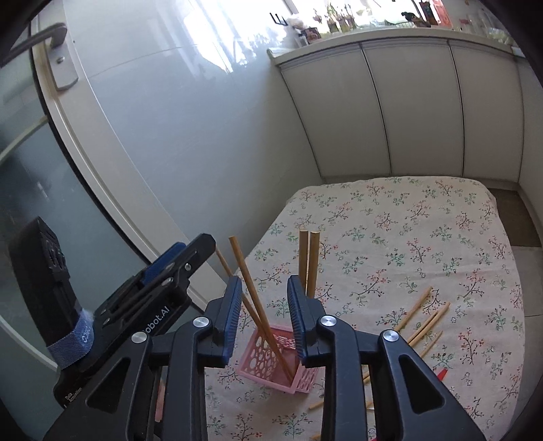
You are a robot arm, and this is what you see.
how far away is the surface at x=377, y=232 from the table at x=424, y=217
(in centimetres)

12.1 cm

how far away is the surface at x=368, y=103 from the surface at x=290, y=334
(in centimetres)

91.2 cm

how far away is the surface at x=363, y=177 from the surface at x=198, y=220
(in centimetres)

86.1 cm

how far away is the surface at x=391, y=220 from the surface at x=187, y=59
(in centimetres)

68.7 cm

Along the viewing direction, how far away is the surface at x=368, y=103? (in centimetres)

69.4 cm

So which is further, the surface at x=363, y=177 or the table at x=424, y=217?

the surface at x=363, y=177

